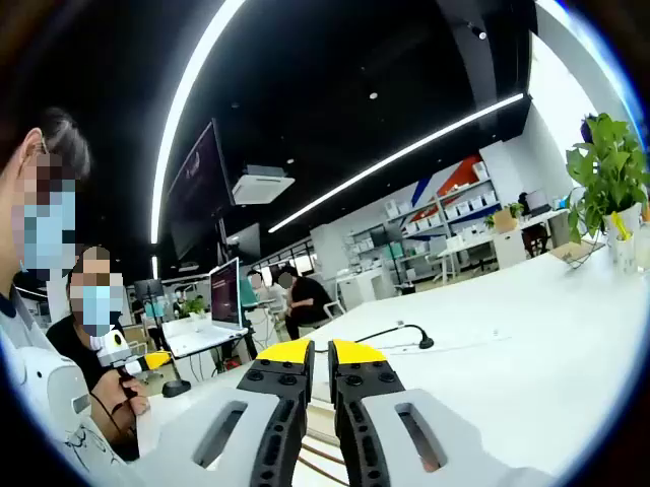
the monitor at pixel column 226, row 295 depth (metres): 0.7
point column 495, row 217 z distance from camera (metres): 2.0
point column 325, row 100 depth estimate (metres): 2.2
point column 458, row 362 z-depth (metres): 0.3
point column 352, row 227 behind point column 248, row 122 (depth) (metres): 3.7
